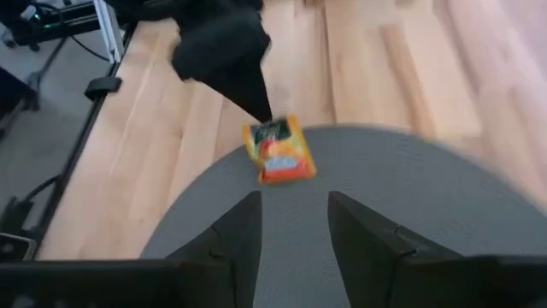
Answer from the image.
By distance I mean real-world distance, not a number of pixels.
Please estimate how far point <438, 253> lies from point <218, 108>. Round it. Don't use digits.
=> thirty-two centimetres
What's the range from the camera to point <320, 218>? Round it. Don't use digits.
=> twenty-five centimetres
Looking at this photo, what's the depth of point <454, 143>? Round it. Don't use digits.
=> twenty-six centimetres
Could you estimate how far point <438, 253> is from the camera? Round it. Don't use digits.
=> six centimetres
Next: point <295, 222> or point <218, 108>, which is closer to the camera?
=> point <295, 222>
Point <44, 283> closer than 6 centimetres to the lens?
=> yes
